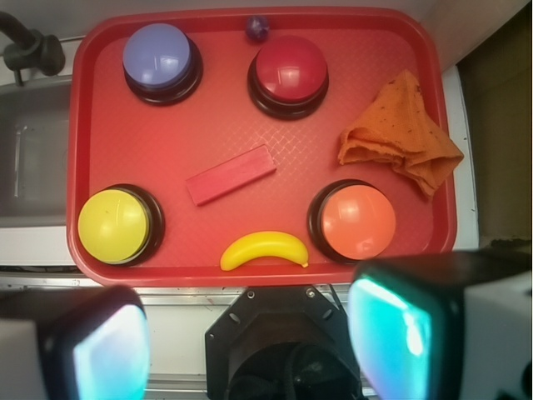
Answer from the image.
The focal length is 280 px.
### What distance separates the tray located at (167, 142) from the red block located at (231, 174)?
7.9 cm

### Before I do anything, I need to know how wide the red block located at (231, 174) is.
2.9 cm

### How far back from the lens is the red block located at (231, 174)?
28.1 cm

### Please report the distance between the lens and the tray located at (167, 142).
29.3 cm

### Whats the length of the red block located at (231, 174)
9.0 cm

